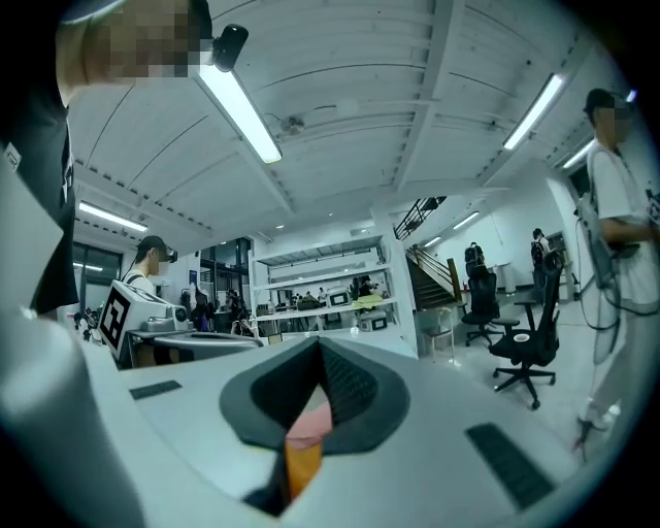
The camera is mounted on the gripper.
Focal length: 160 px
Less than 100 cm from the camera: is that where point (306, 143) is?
no
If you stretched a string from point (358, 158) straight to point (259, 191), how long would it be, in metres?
1.480 m
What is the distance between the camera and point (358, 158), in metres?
1.840 m
